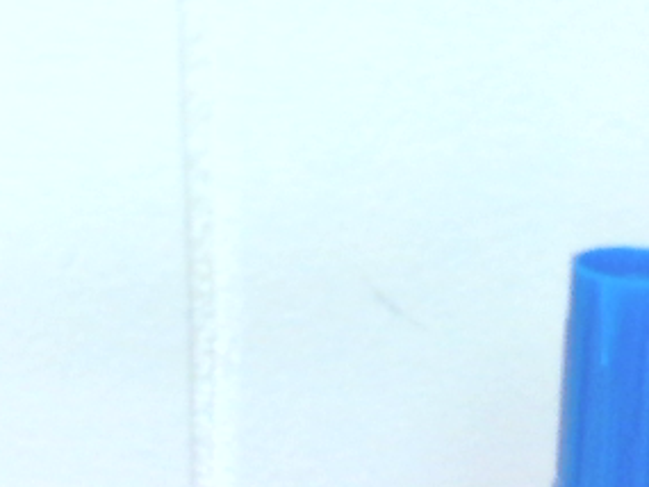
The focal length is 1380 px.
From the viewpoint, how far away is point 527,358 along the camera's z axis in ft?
0.64

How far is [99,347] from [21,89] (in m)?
0.04

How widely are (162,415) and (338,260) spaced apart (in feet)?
0.13

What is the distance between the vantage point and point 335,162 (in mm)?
171

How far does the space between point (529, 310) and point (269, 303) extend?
35 mm

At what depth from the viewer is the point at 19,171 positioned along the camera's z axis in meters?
0.17

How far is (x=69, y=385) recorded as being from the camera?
200mm

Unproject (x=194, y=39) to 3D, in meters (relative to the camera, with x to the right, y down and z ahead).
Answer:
(-0.015, -0.024, 0.158)

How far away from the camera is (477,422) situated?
205mm

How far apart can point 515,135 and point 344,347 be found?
44mm

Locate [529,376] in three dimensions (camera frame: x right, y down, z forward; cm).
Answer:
(2.9, 1.9, 19.9)

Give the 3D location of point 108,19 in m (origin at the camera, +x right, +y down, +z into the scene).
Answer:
(-0.025, -0.026, 0.156)

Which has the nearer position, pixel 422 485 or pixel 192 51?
pixel 192 51

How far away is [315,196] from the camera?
0.573 ft

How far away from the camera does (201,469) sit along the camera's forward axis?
215mm

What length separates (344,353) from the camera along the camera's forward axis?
196 millimetres

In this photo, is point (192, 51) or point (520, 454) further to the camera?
point (520, 454)

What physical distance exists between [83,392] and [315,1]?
7.5cm

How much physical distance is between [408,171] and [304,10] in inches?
1.07

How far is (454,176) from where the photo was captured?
0.565 feet
